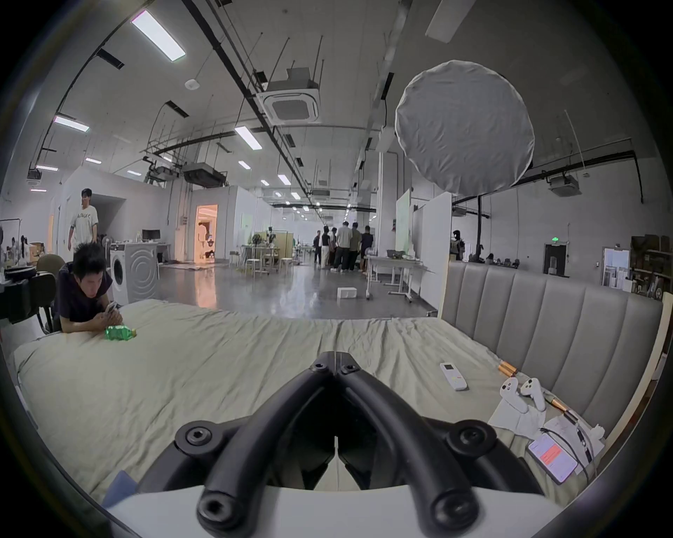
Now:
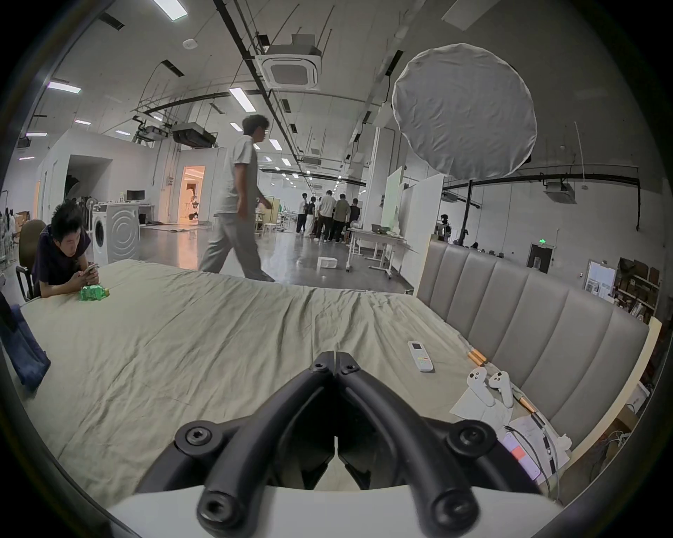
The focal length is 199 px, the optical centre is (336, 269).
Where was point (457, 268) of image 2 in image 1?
[478, 286]
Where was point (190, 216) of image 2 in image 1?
[207, 255]
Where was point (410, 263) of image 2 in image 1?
[429, 285]
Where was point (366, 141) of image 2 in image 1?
[371, 167]
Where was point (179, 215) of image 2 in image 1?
[196, 253]
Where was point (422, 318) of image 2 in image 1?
[450, 339]
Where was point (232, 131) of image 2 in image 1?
[241, 169]
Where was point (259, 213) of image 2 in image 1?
[275, 248]
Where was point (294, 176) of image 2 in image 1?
[305, 208]
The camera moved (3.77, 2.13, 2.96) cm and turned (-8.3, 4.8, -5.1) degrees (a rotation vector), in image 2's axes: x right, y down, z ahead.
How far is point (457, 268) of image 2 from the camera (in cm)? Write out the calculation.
Same point in image 1: (478, 286)
Lens distortion: too large to triangulate
Depth by eye ≈ 79.1 cm
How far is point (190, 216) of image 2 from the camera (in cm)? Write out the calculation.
Same point in image 1: (207, 255)
Lens distortion: too large to triangulate
Depth by eye ≈ 599.7 cm
